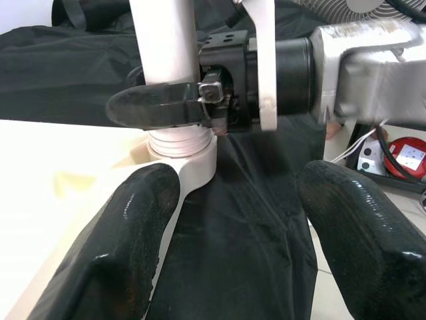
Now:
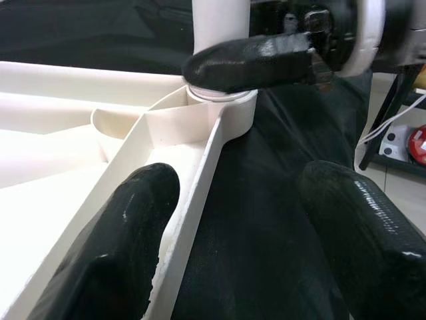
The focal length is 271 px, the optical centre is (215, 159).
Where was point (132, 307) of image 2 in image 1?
on the gripper
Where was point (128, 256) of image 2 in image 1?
on the gripper
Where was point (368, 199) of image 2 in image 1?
on the gripper
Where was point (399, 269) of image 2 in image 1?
on the gripper
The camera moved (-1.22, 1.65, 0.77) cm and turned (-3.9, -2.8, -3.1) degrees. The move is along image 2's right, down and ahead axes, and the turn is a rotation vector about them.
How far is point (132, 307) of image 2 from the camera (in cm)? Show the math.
Same point in image 1: it moves with the camera, so can't triangulate
Depth ≈ 6.4 cm
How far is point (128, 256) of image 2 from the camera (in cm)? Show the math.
Same point in image 1: it moves with the camera, so can't triangulate
Depth ≈ 5.9 cm
